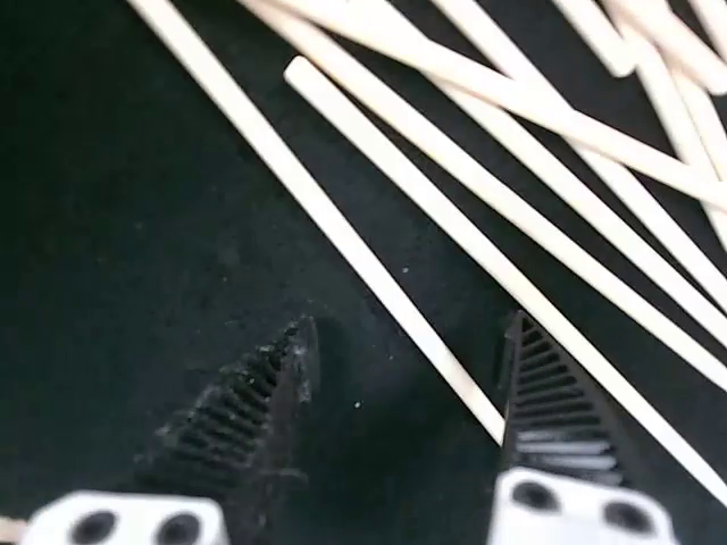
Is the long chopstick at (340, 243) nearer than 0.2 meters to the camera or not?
yes
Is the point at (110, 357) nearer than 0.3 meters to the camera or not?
yes
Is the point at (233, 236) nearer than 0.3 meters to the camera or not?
yes
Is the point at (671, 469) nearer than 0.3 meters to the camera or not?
yes
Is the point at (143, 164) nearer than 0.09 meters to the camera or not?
no
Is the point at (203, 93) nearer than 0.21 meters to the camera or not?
yes
